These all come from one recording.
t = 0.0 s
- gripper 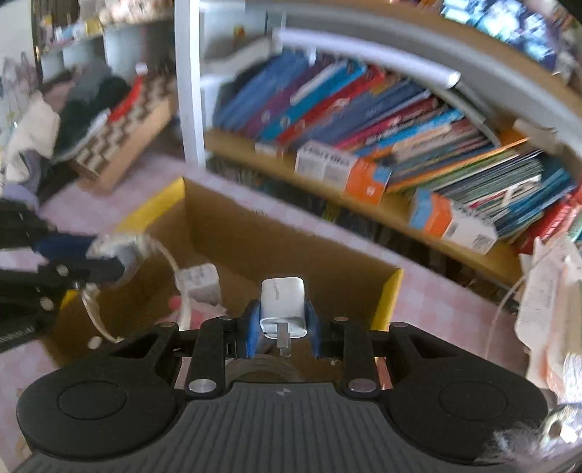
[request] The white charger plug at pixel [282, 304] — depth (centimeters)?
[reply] Its depth is about 13.8cm.
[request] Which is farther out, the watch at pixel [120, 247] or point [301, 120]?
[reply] Point [301, 120] is more distant.
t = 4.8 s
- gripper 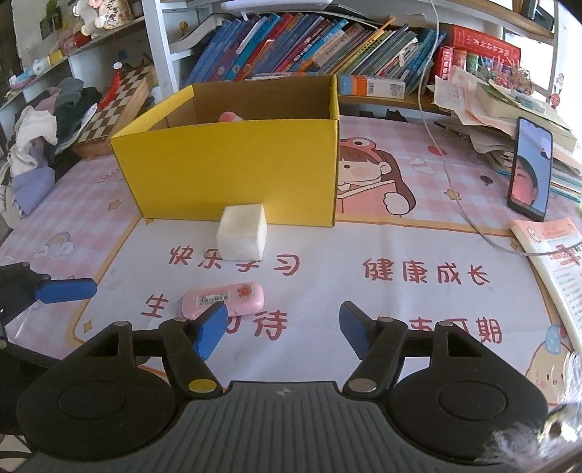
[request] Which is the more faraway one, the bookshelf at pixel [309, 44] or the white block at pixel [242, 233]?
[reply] Probably the bookshelf.
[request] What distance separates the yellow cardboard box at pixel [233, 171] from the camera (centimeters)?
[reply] The yellow cardboard box at pixel [233, 171] sits about 24.7cm away.
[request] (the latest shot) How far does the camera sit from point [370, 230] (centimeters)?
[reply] Its depth is about 27.5cm.
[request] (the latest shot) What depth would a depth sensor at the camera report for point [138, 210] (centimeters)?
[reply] Around 31.1cm.
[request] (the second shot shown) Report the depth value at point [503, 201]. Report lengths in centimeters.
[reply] 29.4cm or so.
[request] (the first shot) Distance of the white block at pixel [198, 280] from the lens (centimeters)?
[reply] Estimated at 26.1cm.
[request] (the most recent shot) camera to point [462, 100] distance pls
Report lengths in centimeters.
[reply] 36.0cm from the camera.
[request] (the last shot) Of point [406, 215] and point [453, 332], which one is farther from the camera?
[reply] Looks like point [406, 215].
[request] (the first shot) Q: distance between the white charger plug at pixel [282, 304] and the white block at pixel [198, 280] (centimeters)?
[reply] 14.9cm
